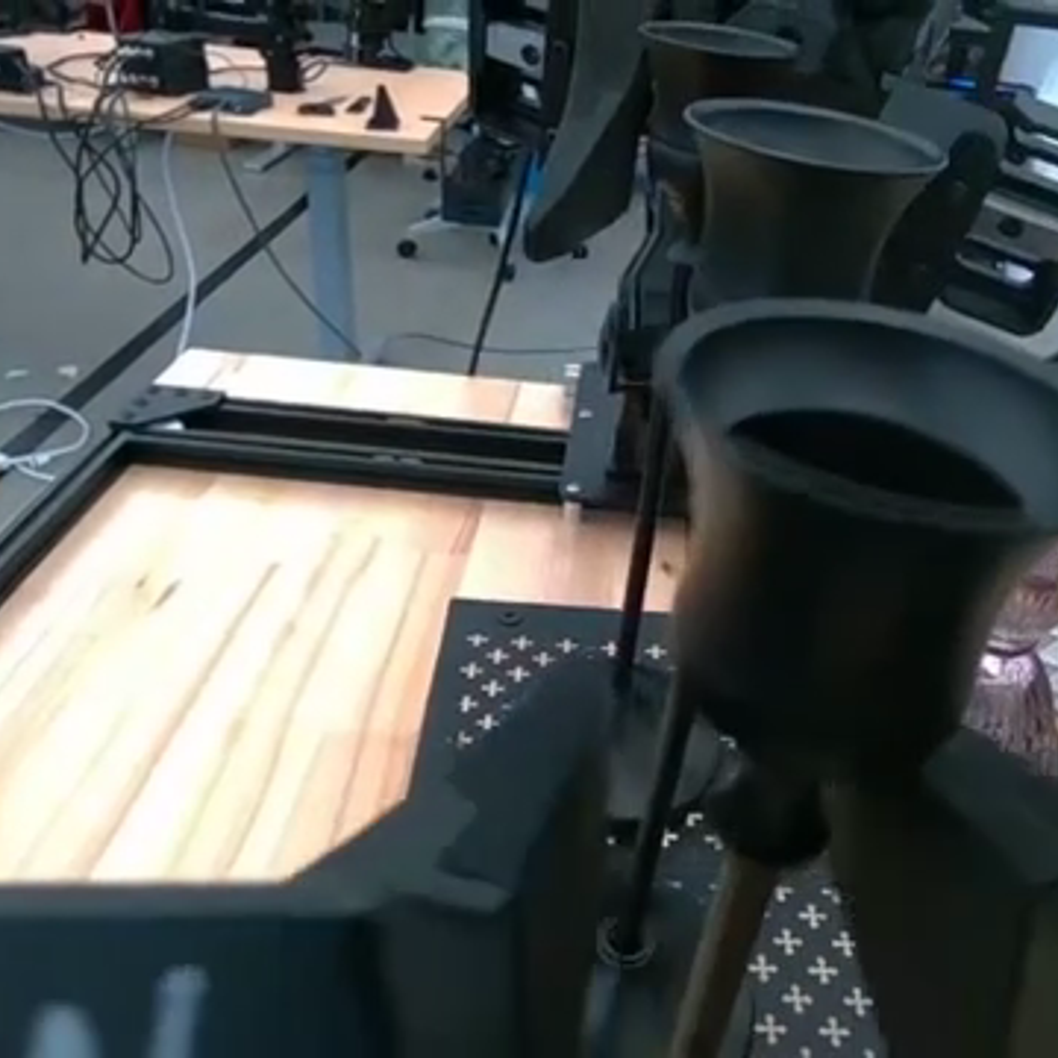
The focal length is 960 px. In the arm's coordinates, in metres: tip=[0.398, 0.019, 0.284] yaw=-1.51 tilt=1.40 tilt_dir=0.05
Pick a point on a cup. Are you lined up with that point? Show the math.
Cup: pixel (886, 504)
Where the gripper would land if it went straight down: (715, 704)
Gap right in the image ≈ 0.003 m
Gap up in the image ≈ -0.029 m (as if seen from straight overhead; perspective puts the point's pixel above the landing spot)
Image right, in the arm's axes = (cos(yaw), sin(yaw)) = (cos(-1.51), sin(-1.51)) = (0.061, -0.998)
Image up, in the arm's axes = (-sin(yaw), cos(yaw)) = (0.998, 0.061)
Move = gap right · image right + gap up · image up = 0.003 · (0.061, -0.998) + (-0.029) · (0.998, 0.061) = (-0.029, -0.005) m
Goal = tip + move = (0.398, 0.019) + (-0.029, -0.005) = (0.369, 0.014) m
Length of the move = √((-0.029)² + (-0.005)²) = 0.029 m
Lined up (within 0.02 m)? 0.029 ≥ 0.02, so no
